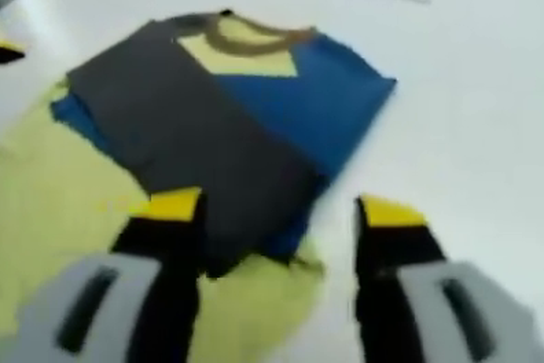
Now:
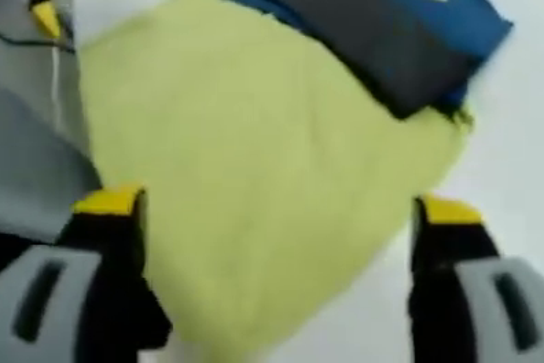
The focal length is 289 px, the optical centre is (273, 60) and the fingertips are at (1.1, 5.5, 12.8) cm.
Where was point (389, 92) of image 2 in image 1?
[201, 238]
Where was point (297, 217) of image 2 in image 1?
out of view
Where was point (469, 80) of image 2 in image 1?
[315, 202]
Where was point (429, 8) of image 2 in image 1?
[269, 93]
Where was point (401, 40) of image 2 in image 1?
[224, 153]
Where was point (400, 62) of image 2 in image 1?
[218, 188]
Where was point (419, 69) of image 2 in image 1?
[242, 195]
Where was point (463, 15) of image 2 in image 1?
[318, 90]
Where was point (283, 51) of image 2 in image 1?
[93, 190]
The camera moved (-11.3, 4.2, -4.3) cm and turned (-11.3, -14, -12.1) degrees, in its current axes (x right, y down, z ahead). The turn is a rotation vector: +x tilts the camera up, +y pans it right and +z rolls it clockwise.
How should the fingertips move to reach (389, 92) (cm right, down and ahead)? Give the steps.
Match in image 1: (201, 238)
Lens distortion: too large to triangulate
Depth by eye ≈ 20.1 cm
Right of the camera ≈ 8.6 cm
Down from the camera ≈ 2.4 cm
Offset = (right, down, depth) - fingertips = (8.6, 2.4, 20.1) - (1.1, 5.5, 12.8) = (7.5, -3.1, 7.3) cm
Between the fingers? no
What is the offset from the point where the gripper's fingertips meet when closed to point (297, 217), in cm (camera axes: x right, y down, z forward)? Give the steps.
Match in image 1: out of view, so can't triangulate
Depth by eye ≈ 15.5 cm
Right of the camera ≈ 1.4 cm
Down from the camera ≈ 9.5 cm
Offset = (right, down, depth) - fingertips = (1.4, 9.5, 15.5) - (1.1, 5.5, 12.8) = (0.3, 4.0, 2.7) cm
Between the fingers? no
